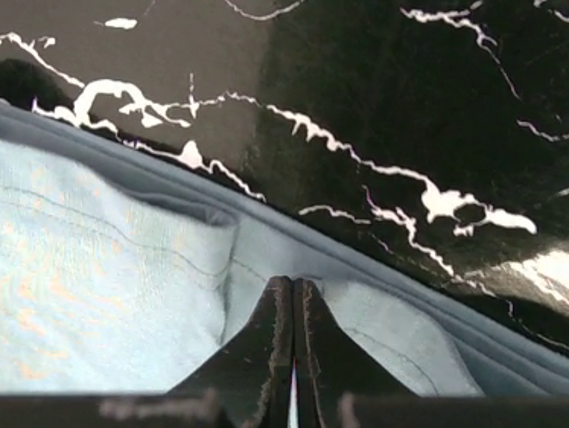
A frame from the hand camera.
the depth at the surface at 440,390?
6.0 inches

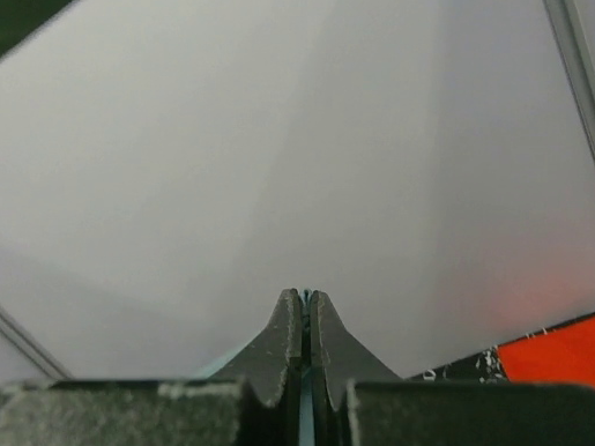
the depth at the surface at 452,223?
31.8 inches

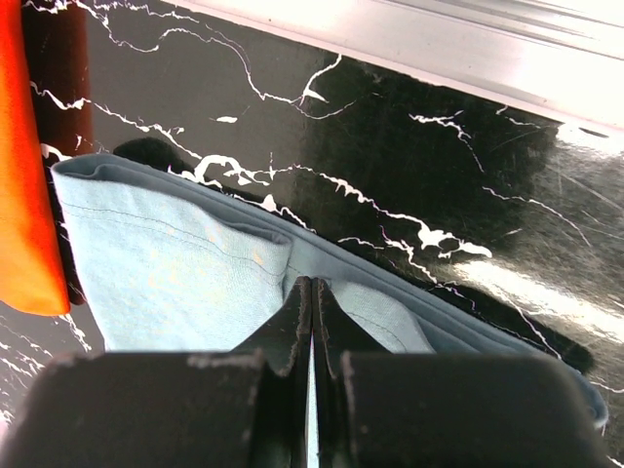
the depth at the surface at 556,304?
5.2 inches

